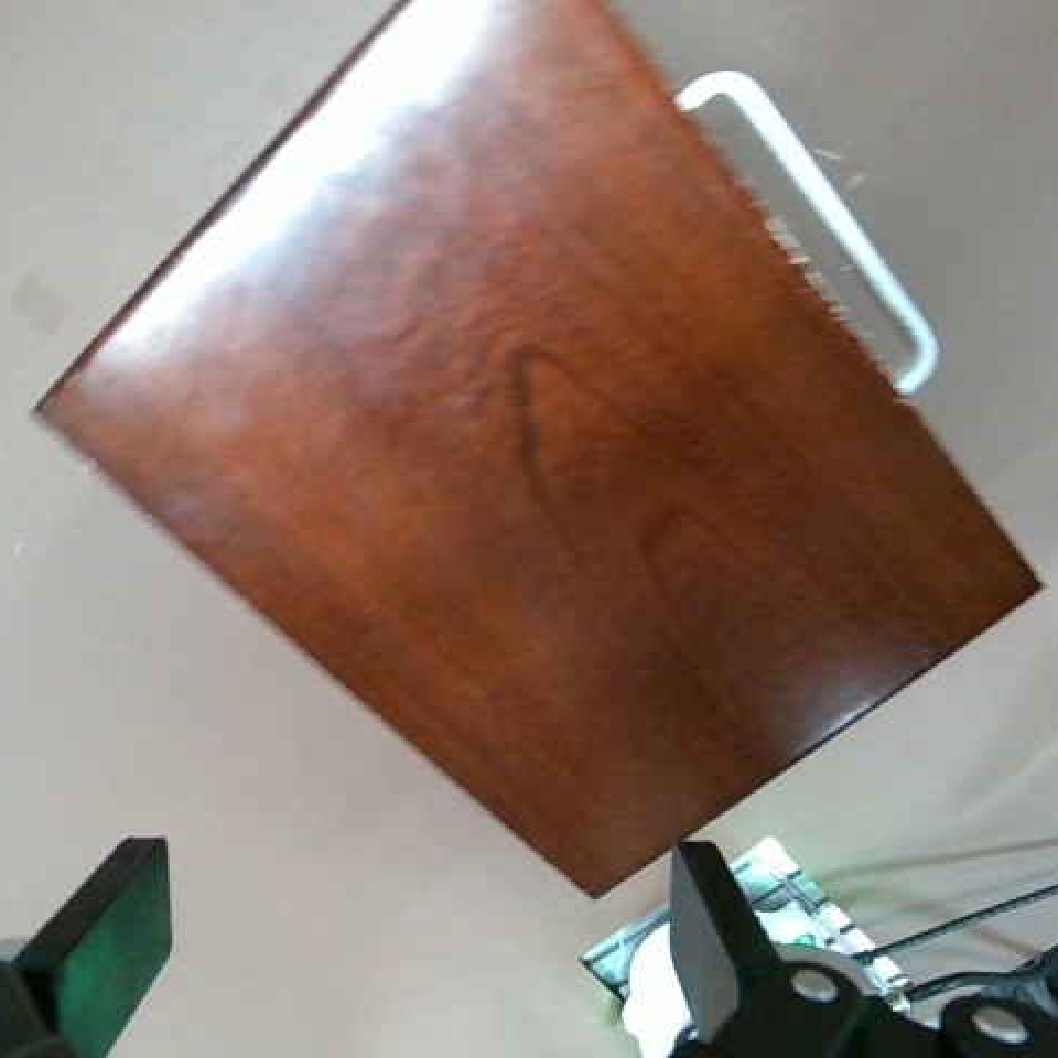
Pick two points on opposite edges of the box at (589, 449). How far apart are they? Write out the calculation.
True span ≈ 34.3 cm
Endpoints: (262, 156), (876, 706)
Apparent span = sqrt((876 - 262)^2 + (706 - 156)^2) = 824 px
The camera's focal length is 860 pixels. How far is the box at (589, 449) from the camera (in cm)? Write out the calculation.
Distance = focal length * true span / apparent span = 860 * 34.3 / 824 = 35.8 cm
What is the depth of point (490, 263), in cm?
31.3
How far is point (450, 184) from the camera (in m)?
0.30
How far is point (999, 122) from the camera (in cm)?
48.5
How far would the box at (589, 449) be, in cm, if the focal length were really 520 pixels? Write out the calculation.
Distance = focal length * true span / apparent span = 520 * 34.3 / 824 = 21.6 cm
